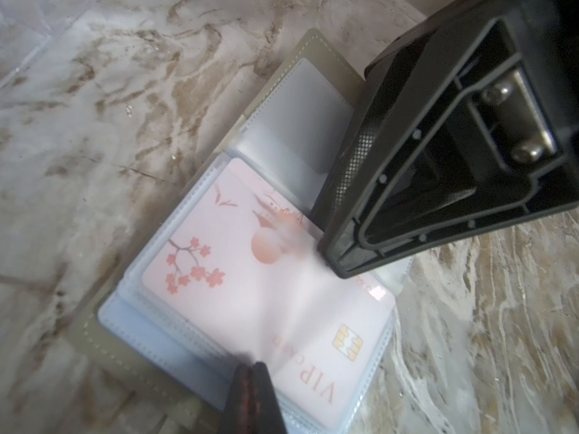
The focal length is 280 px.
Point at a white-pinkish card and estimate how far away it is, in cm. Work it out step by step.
Location: (240, 273)
Edges: (185, 218), (368, 359)
Size in the image = sqrt((368 - 185)^2 + (359 - 218)^2) = 231 px
True size ≈ 8.3 cm
Distance from the camera = focal length * true size / size in the image = 280 * 8.3 / 231 = 10.1 cm
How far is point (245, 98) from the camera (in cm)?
14.9
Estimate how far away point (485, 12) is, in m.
0.08
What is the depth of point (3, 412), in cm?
7.9
